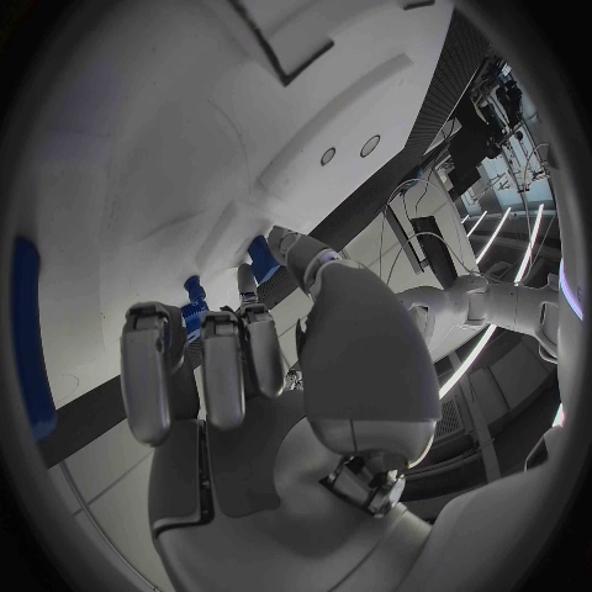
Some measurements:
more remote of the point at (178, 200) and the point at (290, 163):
The point at (290, 163)
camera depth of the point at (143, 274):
7.6 cm
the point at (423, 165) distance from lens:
37.7 cm
